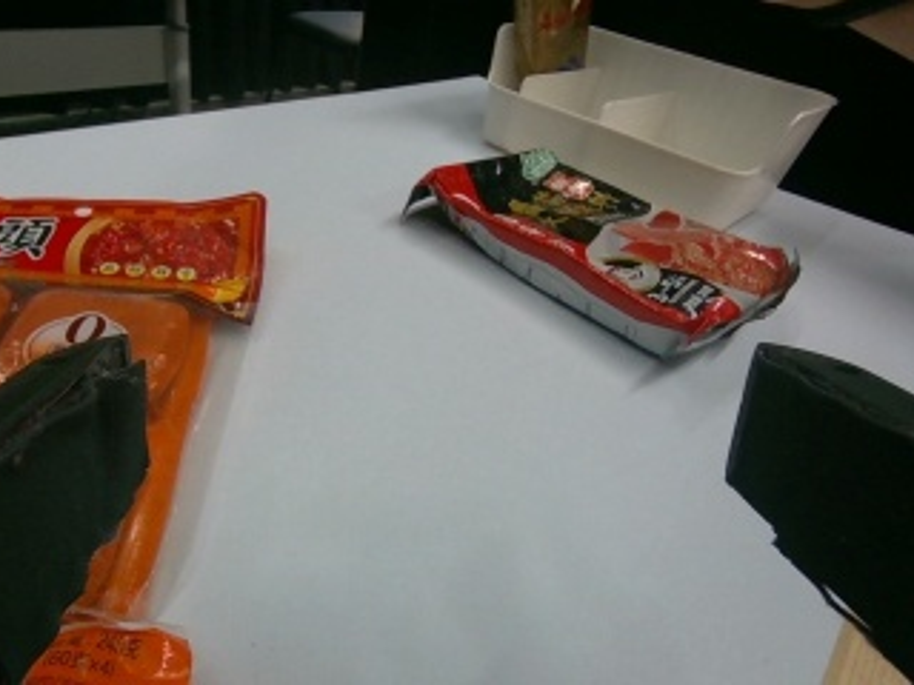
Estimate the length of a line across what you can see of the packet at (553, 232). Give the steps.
Real size ≈ 18.9 cm
Endpoints: (423, 179), (756, 316)
Size in the image = √((756 − 423)² + (316 − 179)²) = 360 px
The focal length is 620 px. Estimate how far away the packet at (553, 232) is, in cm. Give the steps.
Depth = focal length × real size ÷ size in the image = 620 × 18.9 ÷ 360 = 32.5 cm
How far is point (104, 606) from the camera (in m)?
0.160
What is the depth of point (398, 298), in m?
0.315
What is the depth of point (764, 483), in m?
0.075
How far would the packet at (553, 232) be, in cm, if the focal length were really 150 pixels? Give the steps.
Depth = focal length × real size ÷ size in the image = 150 × 18.9 ÷ 360 = 7.9 cm
